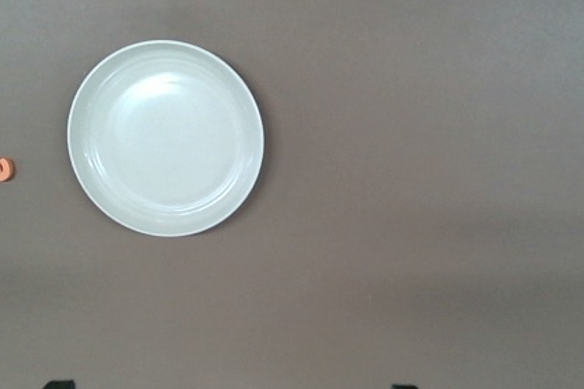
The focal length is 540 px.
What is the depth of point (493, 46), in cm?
53.8
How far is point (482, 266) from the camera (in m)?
0.583
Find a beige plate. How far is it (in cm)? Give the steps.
Pixel: (165, 138)
Endpoints: (95, 67), (236, 209)
Size in the image = √((236 - 95)² + (209 - 67)²) = 200 px
Actual size ≈ 20.0 cm
Depth = focal length × actual size / size in the image = 540 × 20.0 / 200 = 54.0 cm
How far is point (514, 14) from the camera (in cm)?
53.2
